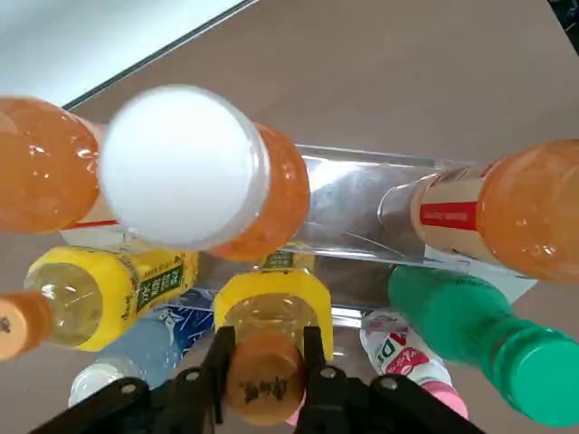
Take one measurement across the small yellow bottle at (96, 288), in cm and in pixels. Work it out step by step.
True size ≈ 5.9 cm
Edge pixels: (93, 250), (102, 347)
Size in the image = √((102 − 93)² + (347 − 250)²) = 97 px
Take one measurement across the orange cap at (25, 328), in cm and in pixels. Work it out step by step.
True size ≈ 2.7 cm
Edge pixels: (25, 292), (25, 351)
Size in the image = 351 − 292 = 59 px
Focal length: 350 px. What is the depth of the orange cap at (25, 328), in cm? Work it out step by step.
Distance from the camera = focal length × true size ÷ size in the image = 350 × 2.7 ÷ 59 = 16.0 cm
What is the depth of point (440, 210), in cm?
21.4
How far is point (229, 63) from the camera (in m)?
0.459
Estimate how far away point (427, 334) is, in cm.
25.2
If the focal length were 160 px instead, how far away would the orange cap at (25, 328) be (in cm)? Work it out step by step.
Distance from the camera = focal length × true size ÷ size in the image = 160 × 2.7 ÷ 59 = 7.3 cm
